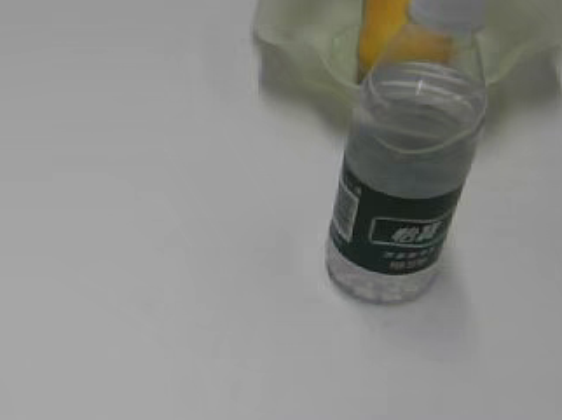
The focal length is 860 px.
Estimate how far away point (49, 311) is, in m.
0.45
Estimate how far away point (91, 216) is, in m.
0.50
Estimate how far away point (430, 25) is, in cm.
34.6
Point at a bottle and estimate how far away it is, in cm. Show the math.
Position in the image: (421, 103)
Endpoints: (355, 112), (475, 145)
Size in the image = sqrt((475 - 355)^2 + (145 - 112)^2) = 124 px
Real size ≈ 5.3 cm
Distance = focal length * real size / size in the image = 860 * 5.3 / 124 = 36.8 cm
